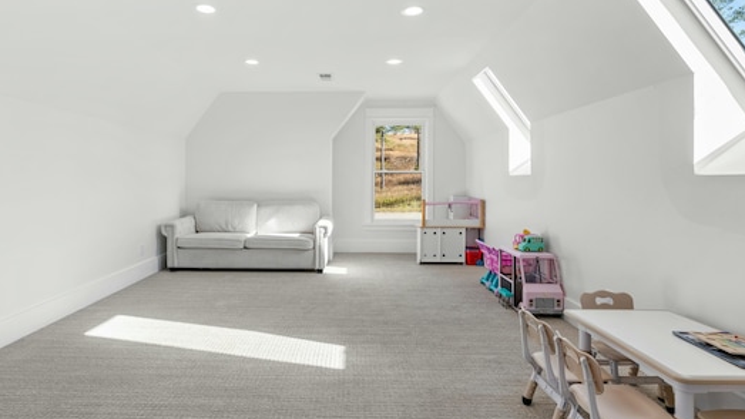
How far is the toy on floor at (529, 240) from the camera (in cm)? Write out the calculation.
Edges: (513, 240), (544, 240)
True size ≈ 31.5 cm
Apparent size = 544 - 513 = 31 px
Focal length ≈ 450 px
Distance from the camera = focal length * true size / apparent size = 450 * 31.5 / 31 = 457.3 cm
